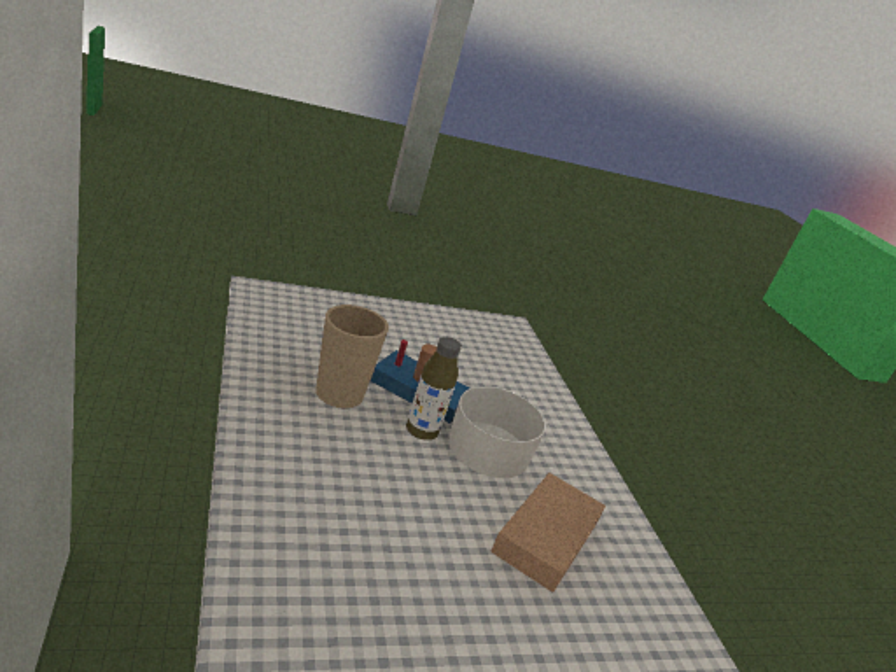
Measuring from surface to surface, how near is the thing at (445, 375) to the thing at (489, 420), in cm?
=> 1.2
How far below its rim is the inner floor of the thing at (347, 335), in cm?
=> 11.2
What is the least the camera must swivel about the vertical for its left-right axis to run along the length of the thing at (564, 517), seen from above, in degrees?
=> 59
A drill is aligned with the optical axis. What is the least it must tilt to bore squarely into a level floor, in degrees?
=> 62
